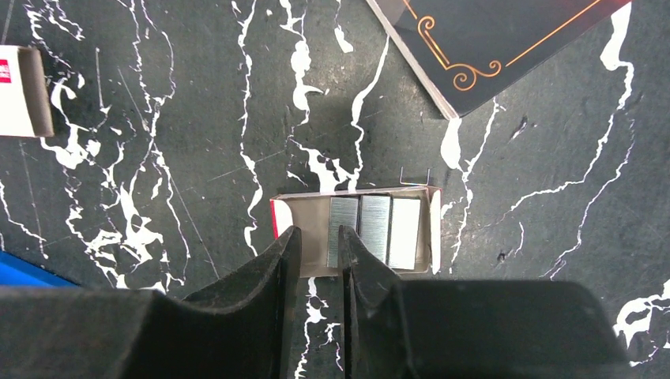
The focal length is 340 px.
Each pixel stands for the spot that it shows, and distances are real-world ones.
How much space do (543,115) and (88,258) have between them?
233 mm

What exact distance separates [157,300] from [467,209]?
14.3 centimetres

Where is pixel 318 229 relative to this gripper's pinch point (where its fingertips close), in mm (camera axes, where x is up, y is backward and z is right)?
(1, -9, 0)

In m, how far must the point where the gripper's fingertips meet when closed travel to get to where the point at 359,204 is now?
0.023

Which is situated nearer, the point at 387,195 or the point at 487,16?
the point at 487,16

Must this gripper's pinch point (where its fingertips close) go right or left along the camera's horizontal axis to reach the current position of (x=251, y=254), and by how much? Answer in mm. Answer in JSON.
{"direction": "left", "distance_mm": 34}

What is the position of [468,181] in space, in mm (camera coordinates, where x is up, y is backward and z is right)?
(5, -154, 60)

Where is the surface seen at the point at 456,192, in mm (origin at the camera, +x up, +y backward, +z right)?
(0, -156, 55)

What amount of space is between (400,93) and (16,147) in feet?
0.616

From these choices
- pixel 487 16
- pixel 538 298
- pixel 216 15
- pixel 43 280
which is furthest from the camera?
pixel 43 280

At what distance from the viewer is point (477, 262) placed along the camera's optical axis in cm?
16.3

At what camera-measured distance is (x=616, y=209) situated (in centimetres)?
15.2

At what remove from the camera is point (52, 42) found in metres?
0.154

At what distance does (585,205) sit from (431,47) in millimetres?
100

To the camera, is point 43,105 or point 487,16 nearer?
point 487,16

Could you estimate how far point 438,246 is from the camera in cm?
15.6

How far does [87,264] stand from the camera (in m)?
0.181

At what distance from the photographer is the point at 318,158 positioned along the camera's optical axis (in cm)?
15.7

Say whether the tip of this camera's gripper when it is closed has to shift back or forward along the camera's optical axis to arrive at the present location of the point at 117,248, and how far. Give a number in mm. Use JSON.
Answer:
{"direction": "forward", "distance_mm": 28}

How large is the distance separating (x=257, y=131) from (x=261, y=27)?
44 mm

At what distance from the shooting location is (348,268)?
96mm

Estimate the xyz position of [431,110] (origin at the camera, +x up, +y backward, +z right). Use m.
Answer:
(0.036, -0.148, 0.042)

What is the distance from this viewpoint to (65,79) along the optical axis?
0.158 metres

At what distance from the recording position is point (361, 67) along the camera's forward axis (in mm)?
146

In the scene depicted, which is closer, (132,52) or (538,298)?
(538,298)

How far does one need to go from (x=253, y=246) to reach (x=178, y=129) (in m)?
0.066

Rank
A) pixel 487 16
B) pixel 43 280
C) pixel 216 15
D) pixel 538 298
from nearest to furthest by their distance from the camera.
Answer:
pixel 538 298 < pixel 487 16 < pixel 216 15 < pixel 43 280
